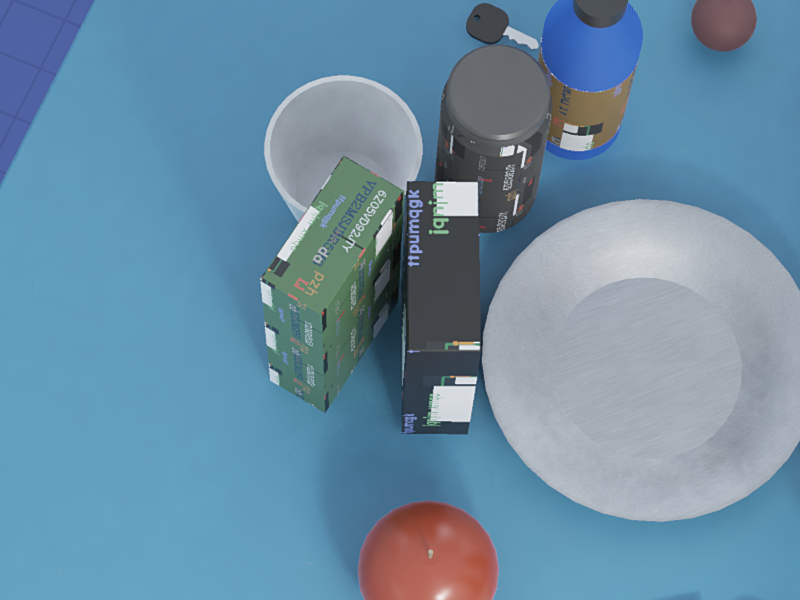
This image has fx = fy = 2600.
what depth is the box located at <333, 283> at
4.4 feet
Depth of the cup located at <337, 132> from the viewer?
5.1 feet
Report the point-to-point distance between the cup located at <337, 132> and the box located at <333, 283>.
0.7 feet
